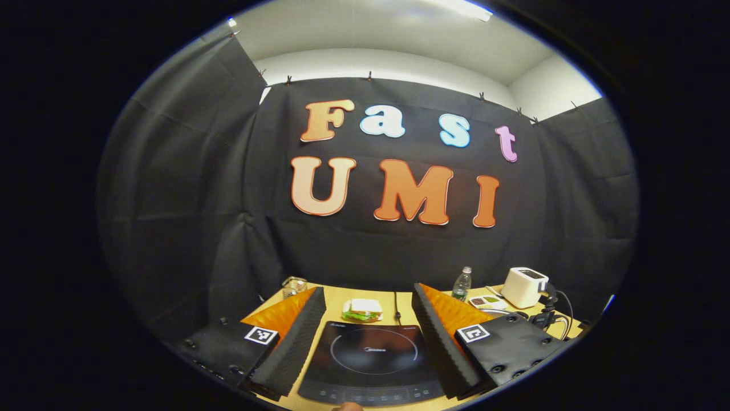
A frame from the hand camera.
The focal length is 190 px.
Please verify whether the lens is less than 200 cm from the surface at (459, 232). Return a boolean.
true
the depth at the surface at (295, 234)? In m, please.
roughly 0.836 m
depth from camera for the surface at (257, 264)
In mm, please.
roughly 780 mm
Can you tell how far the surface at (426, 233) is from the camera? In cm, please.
roughly 81.1 cm
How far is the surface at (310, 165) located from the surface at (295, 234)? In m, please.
roughly 0.382 m
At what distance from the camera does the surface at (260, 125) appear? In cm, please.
roughly 80.7 cm
